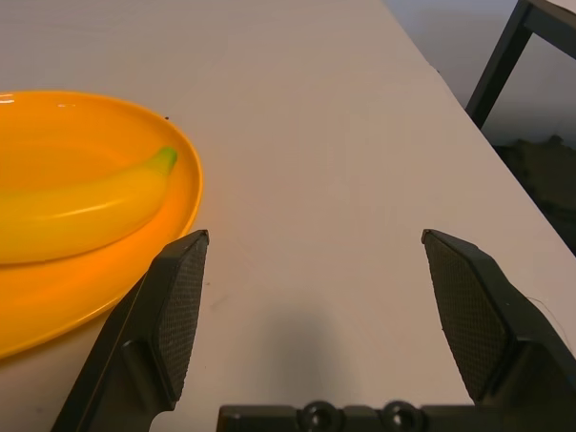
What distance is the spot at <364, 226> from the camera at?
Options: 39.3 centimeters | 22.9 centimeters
22.9 centimeters
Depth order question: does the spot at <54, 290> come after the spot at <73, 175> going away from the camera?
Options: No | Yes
No
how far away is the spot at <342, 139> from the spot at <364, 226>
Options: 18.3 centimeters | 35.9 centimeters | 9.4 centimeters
9.4 centimeters
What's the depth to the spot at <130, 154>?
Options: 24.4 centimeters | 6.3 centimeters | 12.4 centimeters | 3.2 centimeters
24.4 centimeters
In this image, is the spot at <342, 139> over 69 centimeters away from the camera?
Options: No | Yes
No
